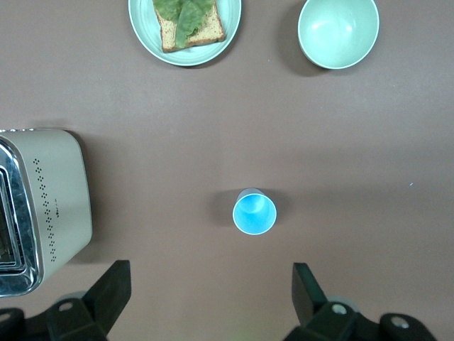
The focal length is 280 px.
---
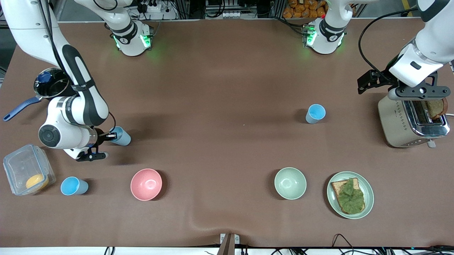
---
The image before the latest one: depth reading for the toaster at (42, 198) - 16in
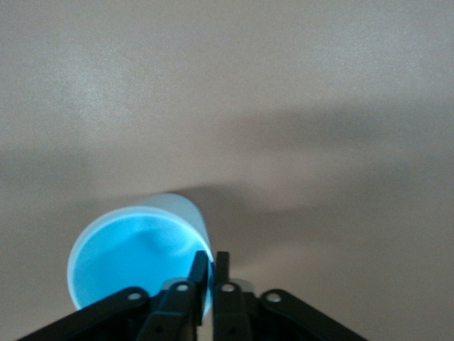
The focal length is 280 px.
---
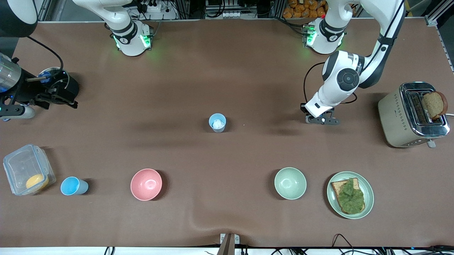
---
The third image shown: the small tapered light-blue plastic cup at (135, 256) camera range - 8in
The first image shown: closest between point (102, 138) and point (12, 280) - point (12, 280)
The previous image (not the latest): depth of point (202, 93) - 8in
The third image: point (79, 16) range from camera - 7in
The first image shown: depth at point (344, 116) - 21in
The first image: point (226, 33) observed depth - 20in
